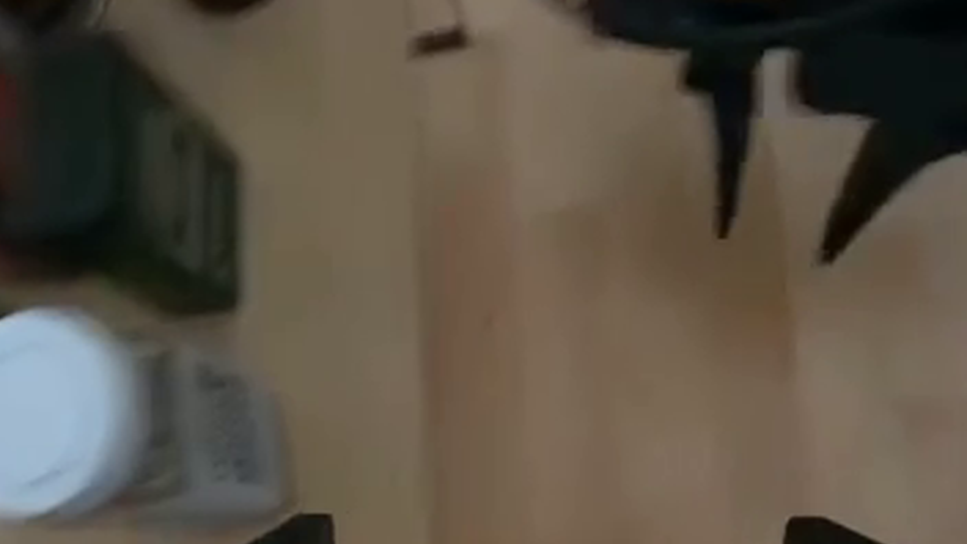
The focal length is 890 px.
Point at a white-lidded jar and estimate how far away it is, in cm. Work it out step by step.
Position in the image: (89, 421)
Edge pixels: (105, 513), (107, 332)
Size in pixels = √((107 - 105)² + (513 - 332)²) = 181 px
Physical size ≈ 3.9 cm
Depth = focal length · physical size / size in pixels = 890 · 3.9 / 181 = 19.2 cm
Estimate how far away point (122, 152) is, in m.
0.229
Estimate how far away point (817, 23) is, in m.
0.281
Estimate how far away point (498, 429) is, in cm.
42.8
